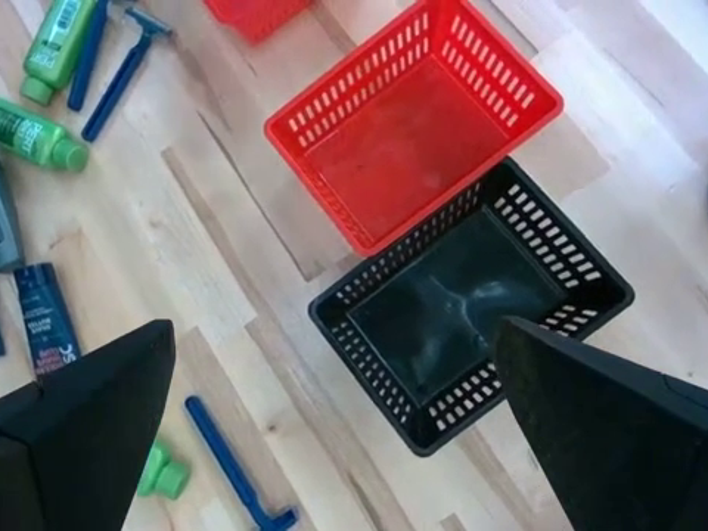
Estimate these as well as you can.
What is the separation between the fingertips and the black basket located at (471, 319)?
[a] 24 cm [b] 13 cm [c] 3 cm [d] 6 cm
Answer:
a
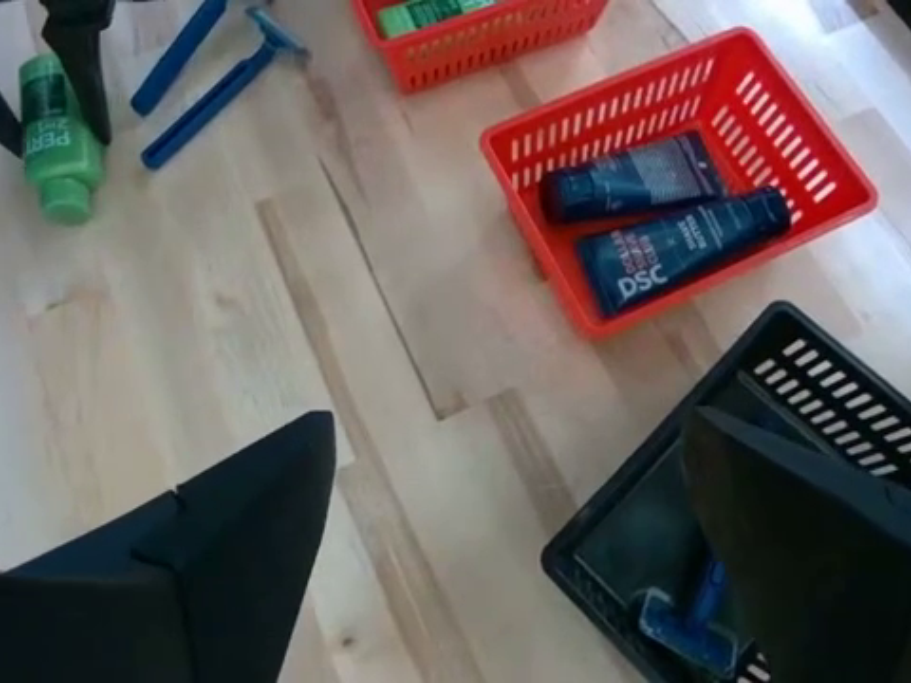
What is the separation between the fingertips and the blue razor located at (678, 611)?
[a] 21 cm [b] 31 cm
Answer:
a
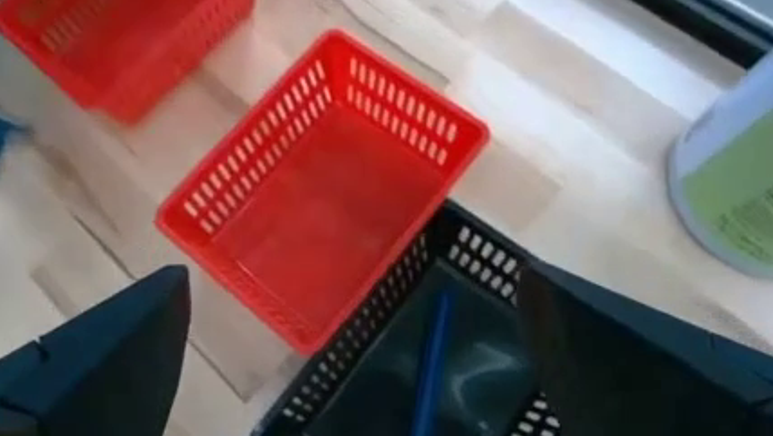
What is the separation between the fingertips and the blue razor-like stick located at (419, 415)?
[a] 22 cm [b] 38 cm [c] 13 cm
Answer:
a
